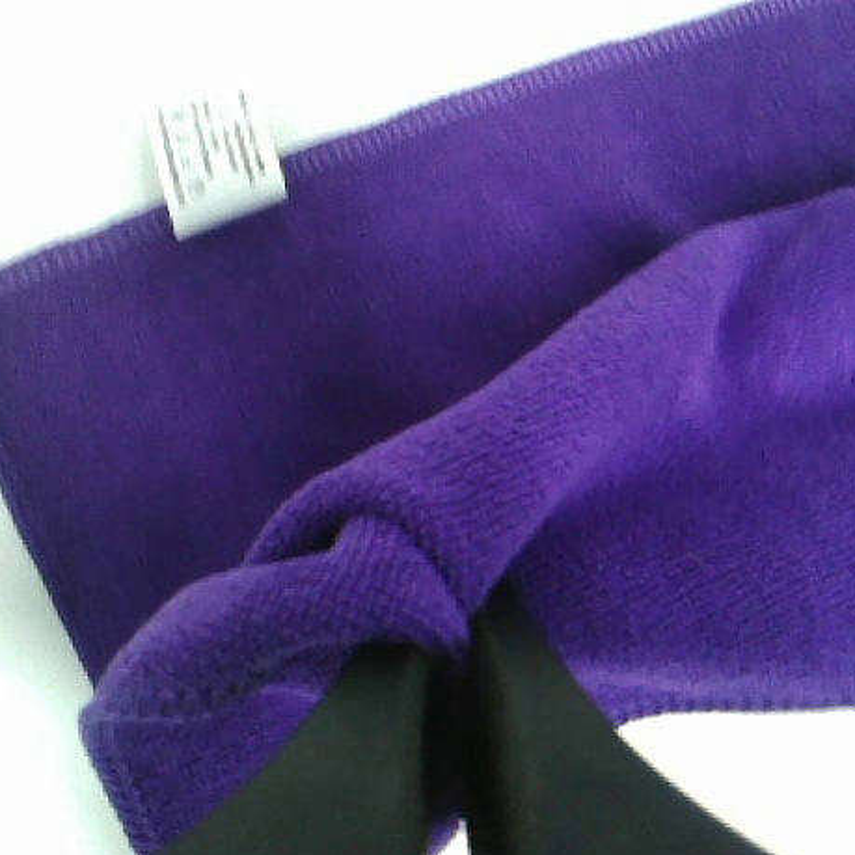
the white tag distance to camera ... 7.9 in.
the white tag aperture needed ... 1.0 in.
